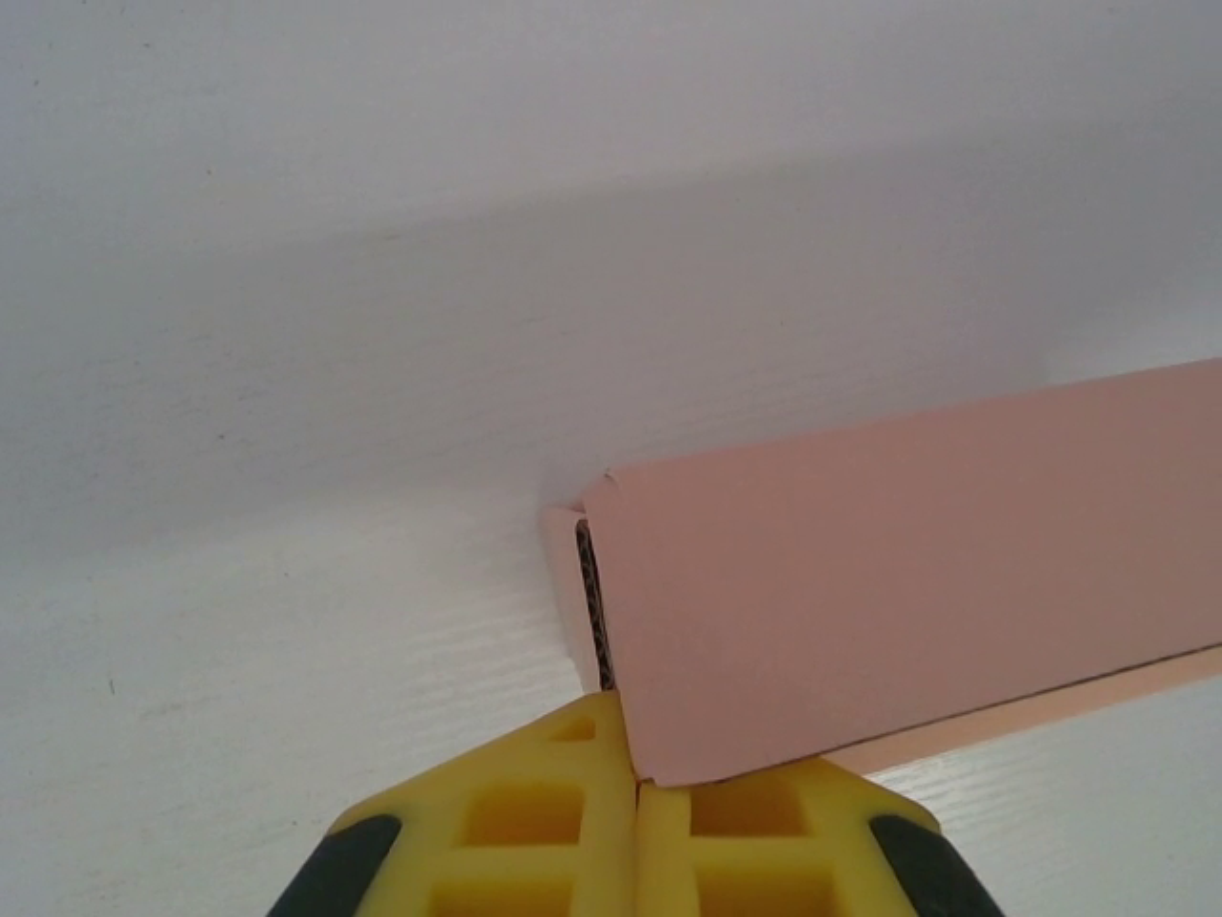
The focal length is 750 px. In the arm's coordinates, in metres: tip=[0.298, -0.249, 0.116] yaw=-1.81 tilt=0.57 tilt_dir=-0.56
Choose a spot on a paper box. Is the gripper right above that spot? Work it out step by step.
Paper box: at (898, 575)
Spot straight below the gripper: (543, 628)
Gap right in the picture: about 0.028 m
Gap up in the picture: about 0.020 m
Picture right, in the arm's axes = (cos(yaw), sin(yaw)) = (cos(-1.81), sin(-1.81)) = (-0.237, -0.972)
Picture up, in the arm's axes = (-sin(yaw), cos(yaw)) = (0.972, -0.237)
Move = gap right * picture right + gap up * picture up = 0.028 * (-0.237, -0.972) + 0.020 * (0.972, -0.237) = (0.013, -0.032) m
Target = tip + move = (0.298, -0.249) + (0.013, -0.032) = (0.311, -0.281) m
Length of the move = sqrt(0.013^2 + (-0.032)^2) = 0.035 m
Lined up (within 0.02 m)? 0.035 >= 0.02, so no
